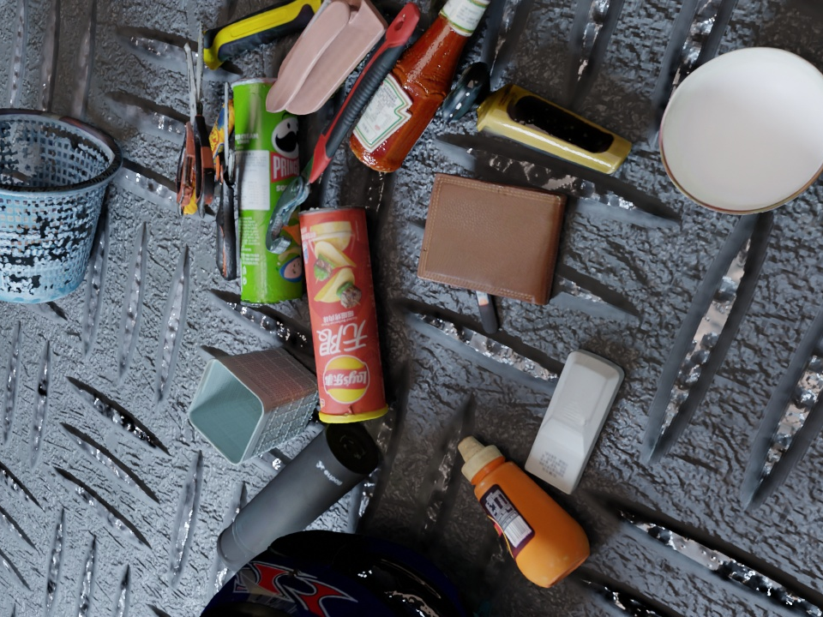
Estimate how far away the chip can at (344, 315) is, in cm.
80.2
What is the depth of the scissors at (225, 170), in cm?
82.6
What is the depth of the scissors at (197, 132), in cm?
87.8
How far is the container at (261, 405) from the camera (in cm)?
86.0
